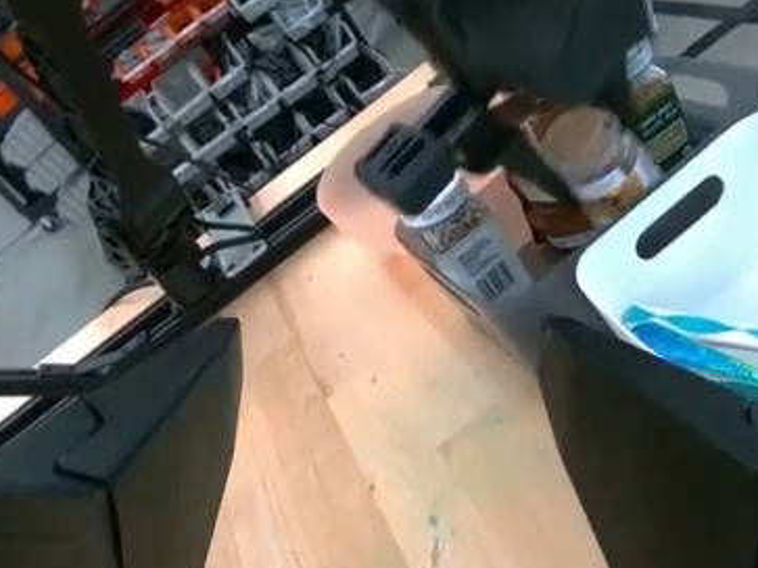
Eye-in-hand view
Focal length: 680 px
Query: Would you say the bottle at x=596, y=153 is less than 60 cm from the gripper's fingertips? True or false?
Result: true
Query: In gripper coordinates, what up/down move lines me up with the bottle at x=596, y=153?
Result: 2.7 cm down
